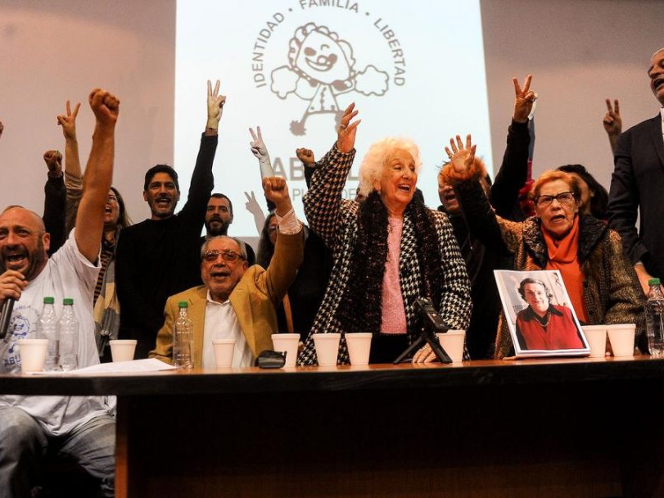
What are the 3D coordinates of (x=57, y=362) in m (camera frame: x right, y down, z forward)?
(-0.82, 0.34, 2.16)

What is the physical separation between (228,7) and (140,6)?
21.6 inches

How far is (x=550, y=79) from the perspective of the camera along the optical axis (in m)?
5.12

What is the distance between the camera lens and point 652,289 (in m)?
2.27

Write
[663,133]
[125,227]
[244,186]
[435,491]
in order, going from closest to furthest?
[435,491], [663,133], [125,227], [244,186]

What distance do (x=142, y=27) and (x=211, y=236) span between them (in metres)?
1.69

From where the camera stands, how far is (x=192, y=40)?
4603mm

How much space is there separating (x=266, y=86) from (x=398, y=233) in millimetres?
2238

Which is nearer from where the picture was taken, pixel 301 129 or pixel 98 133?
pixel 98 133

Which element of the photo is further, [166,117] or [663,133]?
[166,117]

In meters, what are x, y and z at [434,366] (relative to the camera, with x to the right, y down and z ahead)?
(0.22, 0.26, 1.62)

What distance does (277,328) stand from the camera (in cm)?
285

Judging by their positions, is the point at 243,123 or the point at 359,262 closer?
the point at 359,262

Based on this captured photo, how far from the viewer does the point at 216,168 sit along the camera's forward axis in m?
4.33

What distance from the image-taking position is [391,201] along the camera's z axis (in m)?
2.69

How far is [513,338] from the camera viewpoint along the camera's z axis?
2.03 meters

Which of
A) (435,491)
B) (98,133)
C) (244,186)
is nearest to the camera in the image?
(435,491)

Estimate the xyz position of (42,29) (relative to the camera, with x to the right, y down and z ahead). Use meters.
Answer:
(-1.78, -1.35, 4.45)

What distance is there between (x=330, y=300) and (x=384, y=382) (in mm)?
1027

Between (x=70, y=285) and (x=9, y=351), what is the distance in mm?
306

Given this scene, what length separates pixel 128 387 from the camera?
1.42 m

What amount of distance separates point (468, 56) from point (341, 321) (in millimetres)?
3000

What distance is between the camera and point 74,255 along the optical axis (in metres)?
2.56
